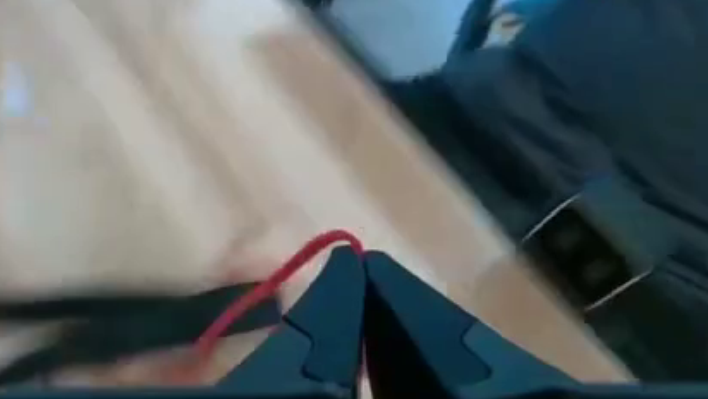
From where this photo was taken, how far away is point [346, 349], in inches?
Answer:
That's 2.6 inches.
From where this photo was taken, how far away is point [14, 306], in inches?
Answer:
That's 7.9 inches.
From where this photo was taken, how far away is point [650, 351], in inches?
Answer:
That's 10.6 inches.
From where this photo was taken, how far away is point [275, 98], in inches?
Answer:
That's 11.9 inches.
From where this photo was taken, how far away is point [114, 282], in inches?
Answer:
That's 8.6 inches.
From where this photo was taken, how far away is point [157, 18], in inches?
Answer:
That's 12.4 inches.
